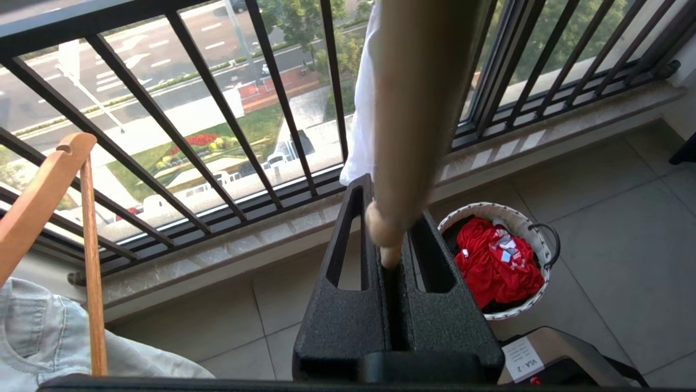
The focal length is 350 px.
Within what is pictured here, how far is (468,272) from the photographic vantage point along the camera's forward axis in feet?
3.266

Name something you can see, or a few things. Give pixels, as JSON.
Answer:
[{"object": "red cloth", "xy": [498, 261]}, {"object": "hanger", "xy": [414, 109]}, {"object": "laundry basket", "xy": [489, 209]}]

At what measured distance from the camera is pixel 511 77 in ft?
3.600
